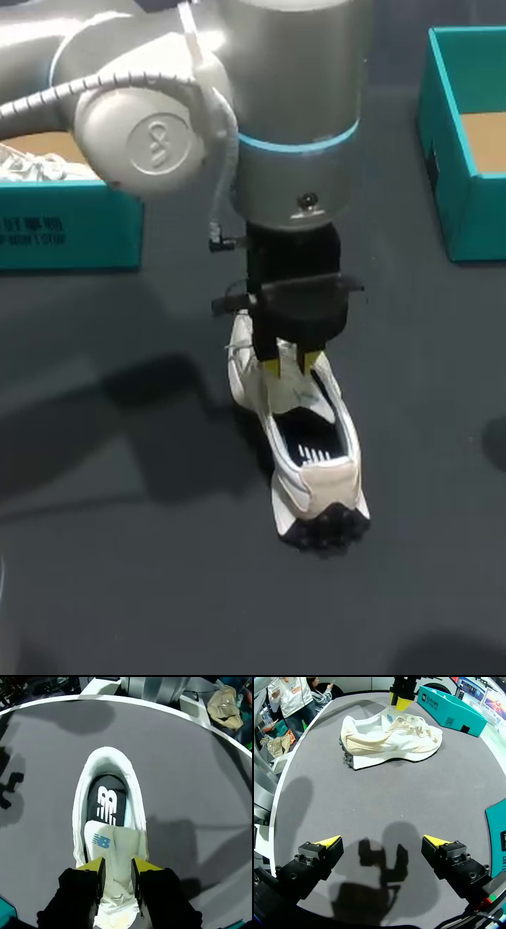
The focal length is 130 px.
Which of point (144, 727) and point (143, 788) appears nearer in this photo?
point (143, 788)

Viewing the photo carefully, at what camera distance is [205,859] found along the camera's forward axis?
231 mm

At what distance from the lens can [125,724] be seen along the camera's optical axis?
28.0 centimetres

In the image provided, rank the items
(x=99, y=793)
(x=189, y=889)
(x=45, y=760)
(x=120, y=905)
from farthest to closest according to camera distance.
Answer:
1. (x=45, y=760)
2. (x=189, y=889)
3. (x=99, y=793)
4. (x=120, y=905)

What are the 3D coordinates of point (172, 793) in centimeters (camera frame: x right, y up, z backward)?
(9.3, 2.0, -25.4)

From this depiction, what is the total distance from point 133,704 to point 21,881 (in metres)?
0.532

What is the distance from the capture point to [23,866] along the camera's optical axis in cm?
19.9

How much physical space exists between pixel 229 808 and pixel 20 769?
51.8 centimetres

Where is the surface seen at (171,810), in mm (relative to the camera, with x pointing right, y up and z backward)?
(88, -15, -246)

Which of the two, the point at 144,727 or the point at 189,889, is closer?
the point at 189,889

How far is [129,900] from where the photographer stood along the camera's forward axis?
0.387ft

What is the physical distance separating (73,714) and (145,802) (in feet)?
0.969

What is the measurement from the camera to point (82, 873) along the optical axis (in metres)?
0.079

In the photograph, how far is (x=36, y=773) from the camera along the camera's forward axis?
9.49 inches

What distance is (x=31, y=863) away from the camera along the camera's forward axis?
0.203 metres

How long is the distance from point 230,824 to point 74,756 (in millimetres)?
392

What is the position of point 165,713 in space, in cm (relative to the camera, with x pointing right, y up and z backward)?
(11.2, 25.2, -30.3)

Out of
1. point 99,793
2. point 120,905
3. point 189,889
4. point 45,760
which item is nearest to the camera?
point 120,905

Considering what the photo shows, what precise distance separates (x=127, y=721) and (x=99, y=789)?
0.205 meters

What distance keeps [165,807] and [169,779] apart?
6.0 cm

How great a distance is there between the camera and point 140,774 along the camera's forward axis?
256mm

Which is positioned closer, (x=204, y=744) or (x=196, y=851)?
(x=196, y=851)

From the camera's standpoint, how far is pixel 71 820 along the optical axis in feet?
0.748
